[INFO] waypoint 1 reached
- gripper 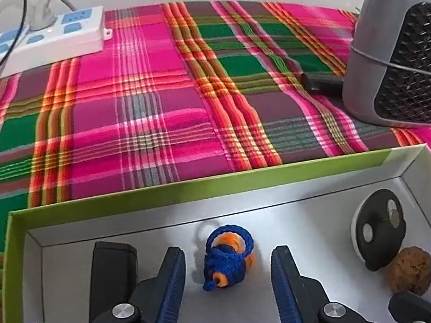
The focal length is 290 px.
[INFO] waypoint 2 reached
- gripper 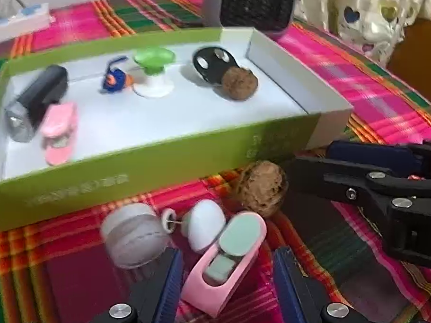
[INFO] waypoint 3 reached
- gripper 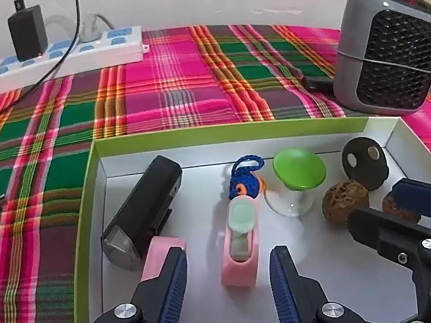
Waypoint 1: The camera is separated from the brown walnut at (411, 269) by 12.0 centimeters.
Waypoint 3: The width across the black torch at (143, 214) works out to 2.5 centimeters.
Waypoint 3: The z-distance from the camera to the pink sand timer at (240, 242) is 14.5 centimeters.
